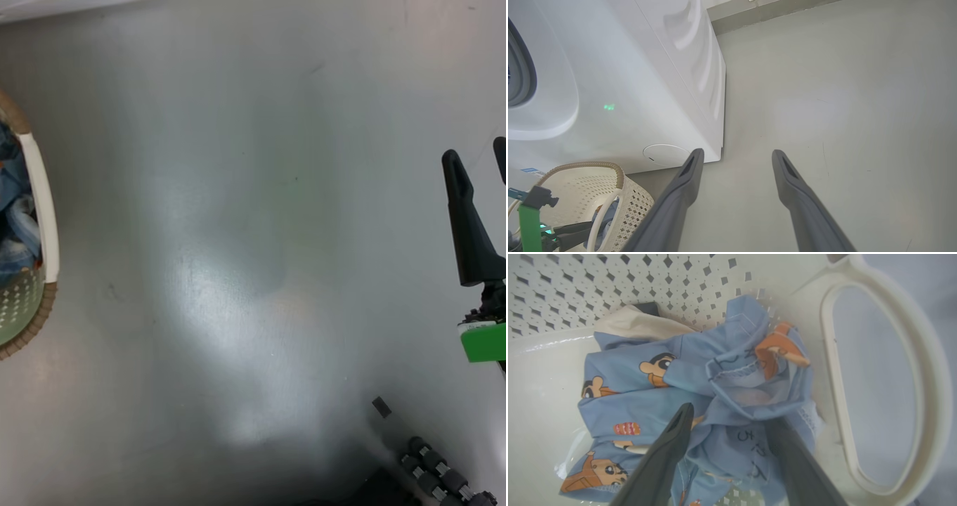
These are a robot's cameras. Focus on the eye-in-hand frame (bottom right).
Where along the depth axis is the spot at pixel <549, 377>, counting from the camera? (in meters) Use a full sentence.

Seen from the camera, the spot at pixel <549, 377> lies at a depth of 0.144 m.

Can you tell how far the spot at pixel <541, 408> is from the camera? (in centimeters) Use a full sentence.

The z-distance from the camera to the spot at pixel <541, 408> is 14.3 cm.

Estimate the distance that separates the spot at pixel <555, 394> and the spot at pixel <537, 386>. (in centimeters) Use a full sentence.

As the crow flies, the spot at pixel <555, 394> to the spot at pixel <537, 386> is 1.4 cm.

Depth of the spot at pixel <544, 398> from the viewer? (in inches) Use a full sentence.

The distance between the lens and the spot at pixel <544, 398> is 5.7 in.

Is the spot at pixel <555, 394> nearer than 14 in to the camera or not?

Yep.

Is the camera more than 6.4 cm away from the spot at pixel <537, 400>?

Yep.

